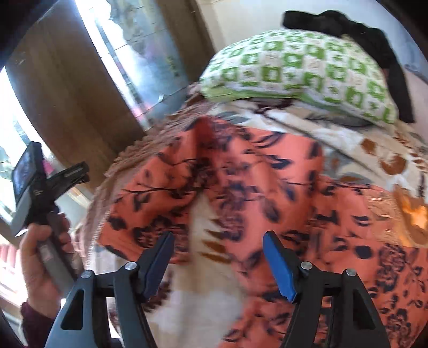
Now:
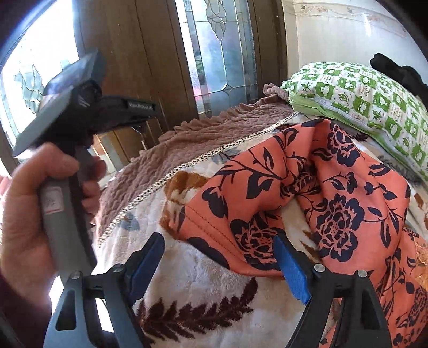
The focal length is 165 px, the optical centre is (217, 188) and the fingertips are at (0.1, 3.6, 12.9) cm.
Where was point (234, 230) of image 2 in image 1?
[136, 235]
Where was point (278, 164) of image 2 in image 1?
[158, 177]
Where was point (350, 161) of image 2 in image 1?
[226, 147]
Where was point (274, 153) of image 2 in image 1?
[154, 170]
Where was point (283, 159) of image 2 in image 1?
[164, 170]
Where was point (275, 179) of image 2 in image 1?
[154, 191]
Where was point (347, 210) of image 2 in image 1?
[236, 193]
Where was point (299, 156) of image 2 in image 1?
[187, 159]
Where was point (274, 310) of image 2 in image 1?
[187, 289]
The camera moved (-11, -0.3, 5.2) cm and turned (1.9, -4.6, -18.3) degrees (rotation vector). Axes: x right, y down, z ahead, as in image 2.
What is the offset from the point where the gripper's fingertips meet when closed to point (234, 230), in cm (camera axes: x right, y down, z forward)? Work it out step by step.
In image 1: (136, 235)
Lens distortion: too large to triangulate
Depth by eye ≈ 13.5 cm
Right of the camera = (x − centre x) × depth / focal length = (234 − 217) × 13.5 / 165 = 1.4 cm
Down from the camera = (y − centre y) × depth / focal length = (230 − 188) × 13.5 / 165 = 3.4 cm
From the fingertips = (right, down, depth) − fingertips = (1.4, 3.4, 13.5) − (0.1, 3.6, 12.9) = (1.3, -0.2, 0.6) cm
Between the fingers? maybe
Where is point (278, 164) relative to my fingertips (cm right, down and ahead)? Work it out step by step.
In image 1: (158, 177)
Lens distortion: small
With the camera's turn undone = (158, 177) rotated by (-1.9, 4.6, 18.3) degrees = (178, 167)
Disparity in x = 178 − 278 = -100 px
Pixels from centre = 178 − 217 = -39 px
Depth = (focal length × move right − pixels from centre × move ahead) / disparity = (165 × (-11) − (-39) × 5.2) / (-100) = (-1815 − (-202.8)) / (-100) = -1612.2 / (-100) = 16.1 cm
Right of the camera ≈ 6.4 cm
Down from the camera ≈ -2.6 cm
From the fingertips = (right, down, depth) − fingertips = (6.4, -2.6, 16.1) − (0.1, 3.6, 12.9) = (6.3, -6.2, 3.2) cm
Between the fingers? no
